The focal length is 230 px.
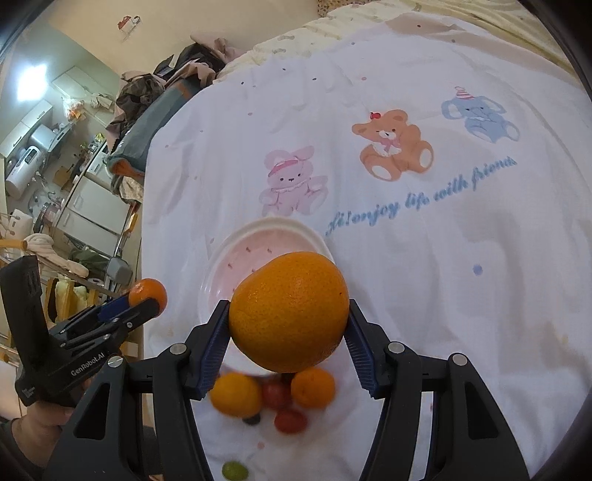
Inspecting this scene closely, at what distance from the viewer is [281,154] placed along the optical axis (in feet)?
1.23

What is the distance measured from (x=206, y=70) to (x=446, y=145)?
0.90 metres

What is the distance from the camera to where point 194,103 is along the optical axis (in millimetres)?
571

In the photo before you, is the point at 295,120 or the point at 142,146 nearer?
the point at 295,120

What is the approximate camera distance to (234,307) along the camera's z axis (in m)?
0.10

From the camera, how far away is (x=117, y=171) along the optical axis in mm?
440

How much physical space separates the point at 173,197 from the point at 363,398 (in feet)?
1.60

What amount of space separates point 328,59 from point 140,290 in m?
0.65

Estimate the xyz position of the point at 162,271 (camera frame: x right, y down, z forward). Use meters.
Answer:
(-0.225, 0.046, 0.368)

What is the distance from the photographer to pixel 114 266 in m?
1.56

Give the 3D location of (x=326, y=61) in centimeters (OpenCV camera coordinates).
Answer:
(10.1, -47.9, 44.4)

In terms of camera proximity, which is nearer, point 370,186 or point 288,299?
point 288,299

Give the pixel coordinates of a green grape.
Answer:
(234, 471)

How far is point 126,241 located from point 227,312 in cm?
258.8

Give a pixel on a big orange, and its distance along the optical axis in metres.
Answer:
(289, 312), 0.087 metres

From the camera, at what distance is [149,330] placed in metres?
0.34

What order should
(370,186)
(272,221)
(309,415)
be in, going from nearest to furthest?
(309,415)
(370,186)
(272,221)

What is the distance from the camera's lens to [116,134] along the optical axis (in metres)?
0.63

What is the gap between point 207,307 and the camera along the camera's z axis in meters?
0.30

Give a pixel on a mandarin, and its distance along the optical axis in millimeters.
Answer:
[313,387], 181 millimeters
